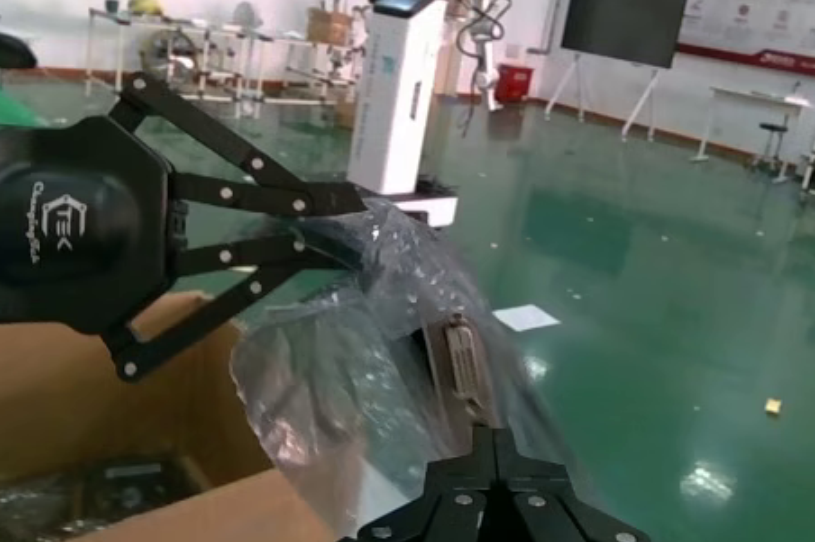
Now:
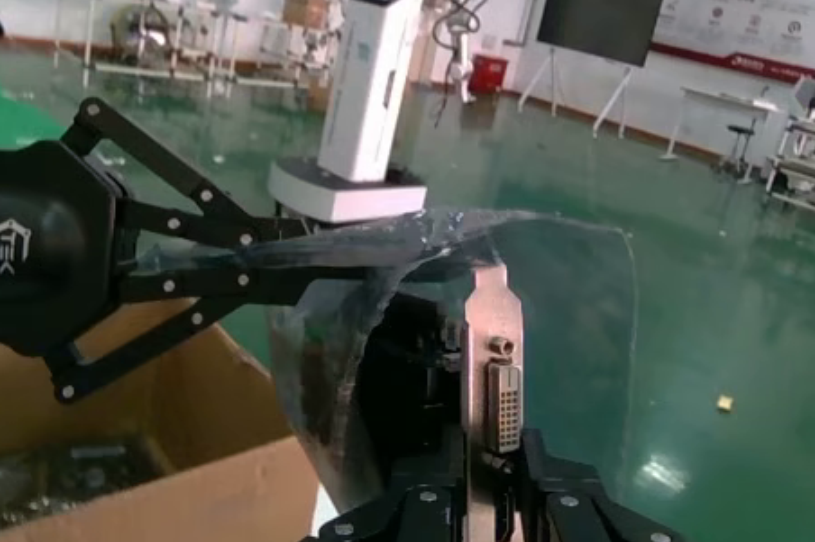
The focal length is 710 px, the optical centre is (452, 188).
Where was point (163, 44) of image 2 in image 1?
[191, 67]
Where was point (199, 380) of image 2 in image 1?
[232, 395]
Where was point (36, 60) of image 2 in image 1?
[70, 88]
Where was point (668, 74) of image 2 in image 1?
[695, 75]
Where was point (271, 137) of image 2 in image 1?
[300, 155]
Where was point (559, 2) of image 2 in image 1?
[582, 8]
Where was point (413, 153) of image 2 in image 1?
[442, 164]
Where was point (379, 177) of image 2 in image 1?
[409, 189]
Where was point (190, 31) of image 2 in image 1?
[217, 54]
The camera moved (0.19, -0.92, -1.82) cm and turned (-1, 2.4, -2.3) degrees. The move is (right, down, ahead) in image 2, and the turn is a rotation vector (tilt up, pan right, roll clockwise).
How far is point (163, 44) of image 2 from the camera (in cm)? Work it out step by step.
Match in image 1: (191, 67)
Lens distortion: small
Corrected for the turn = (191, 67) rotated by (1, -2.4, 2.3) degrees = (161, 41)
Parallax in y = 41 - 44 = -3 px, too small to triangulate
Depth by eye ≈ 550.1 cm
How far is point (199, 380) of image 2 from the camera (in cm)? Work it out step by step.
Match in image 1: (232, 395)
Lens distortion: small
Corrected for the turn = (232, 395) rotated by (1, -2.4, 2.3) degrees = (192, 375)
Parallax in x = 192 - 199 = -7 px, too small to triangulate
Depth by eye ≈ 53.5 cm
